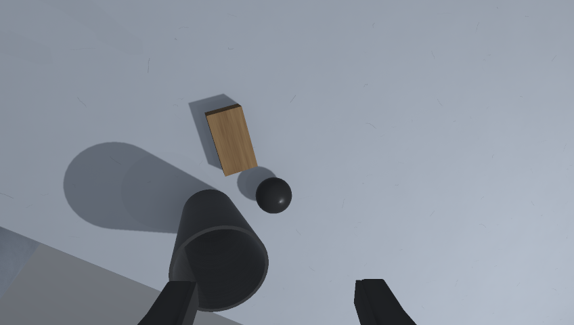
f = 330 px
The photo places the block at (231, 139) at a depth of 33.1 centimetres.
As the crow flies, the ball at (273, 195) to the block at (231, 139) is 7.2 centimetres.
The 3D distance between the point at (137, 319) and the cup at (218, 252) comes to 129.6 centimetres.
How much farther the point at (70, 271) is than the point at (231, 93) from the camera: 89.8 centimetres.
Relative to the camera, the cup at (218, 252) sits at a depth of 34.5 centimetres.
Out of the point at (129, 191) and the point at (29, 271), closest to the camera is the point at (129, 191).
